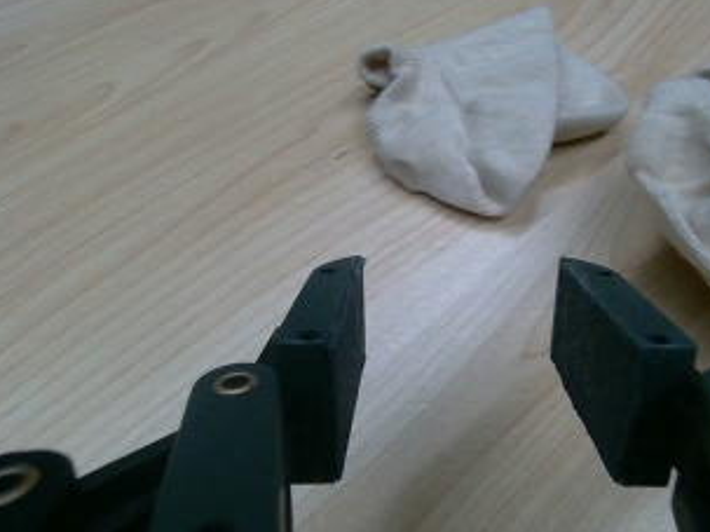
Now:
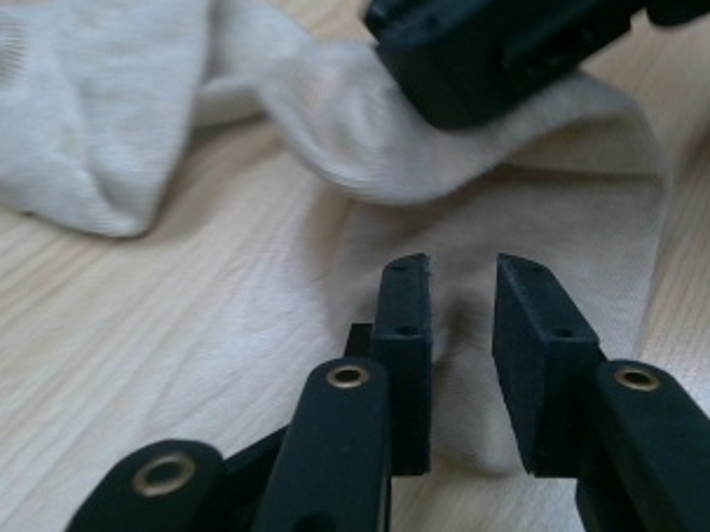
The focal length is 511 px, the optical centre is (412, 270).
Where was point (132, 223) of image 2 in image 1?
[500, 207]
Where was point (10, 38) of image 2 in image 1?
[412, 69]
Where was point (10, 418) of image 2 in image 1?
[428, 329]
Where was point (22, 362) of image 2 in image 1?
[429, 293]
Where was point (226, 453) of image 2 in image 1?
hidden
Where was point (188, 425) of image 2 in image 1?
hidden
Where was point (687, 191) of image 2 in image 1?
out of view
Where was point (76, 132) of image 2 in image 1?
[464, 138]
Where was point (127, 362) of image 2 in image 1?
[503, 304]
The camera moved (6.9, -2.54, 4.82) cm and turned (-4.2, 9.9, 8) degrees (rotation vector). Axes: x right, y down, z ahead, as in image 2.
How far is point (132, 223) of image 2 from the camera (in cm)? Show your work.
Same point in image 1: (500, 207)
Lens distortion: small
Corrected for the turn = (500, 207) rotated by (4.2, -9.9, -8) degrees = (399, 164)
Disparity in x = 399 − 132 = 267 px
Pixels from centre = 399 − 412 = -13 px
Depth = (focal length × move right − pixels from centre × move ahead) ÷ disparity = (511 × 6.9 − (-13) × 4.82) ÷ 267 = (3525.9 − (-62.66)) ÷ 267 = 3588.56 ÷ 267 = 13.4 cm
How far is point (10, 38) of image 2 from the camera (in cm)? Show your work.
Same point in image 1: (412, 69)
Lens distortion: small
Corrected for the turn = (412, 69) rotated by (4.2, -9.9, -8) degrees = (289, 28)
Disparity in x = 289 − 10 = 279 px
Pixels from centre = 289 − 412 = -123 px
Depth = (focal length × move right − pixels from centre × move ahead) ÷ disparity = (511 × 6.9 − (-123) × 4.82) ÷ 279 = (3525.9 − (-592.86)) ÷ 279 = 4118.76 ÷ 279 = 14.8 cm
